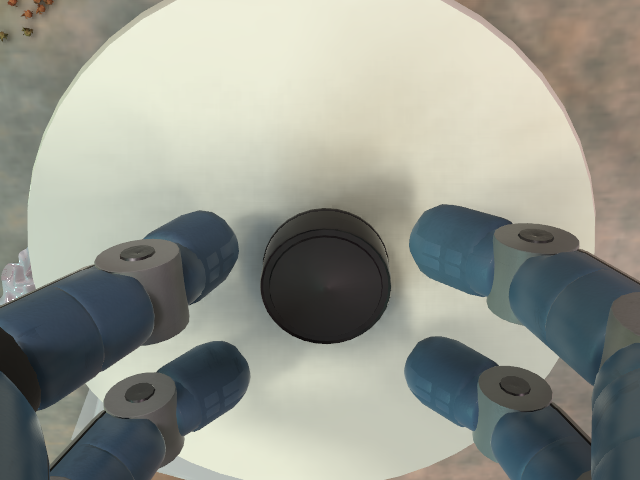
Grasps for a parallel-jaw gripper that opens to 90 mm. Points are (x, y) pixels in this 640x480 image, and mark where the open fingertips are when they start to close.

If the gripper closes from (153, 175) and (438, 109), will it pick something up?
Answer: No

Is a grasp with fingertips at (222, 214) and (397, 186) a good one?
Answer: No

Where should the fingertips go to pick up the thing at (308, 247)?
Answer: [[230, 271], [426, 270]]

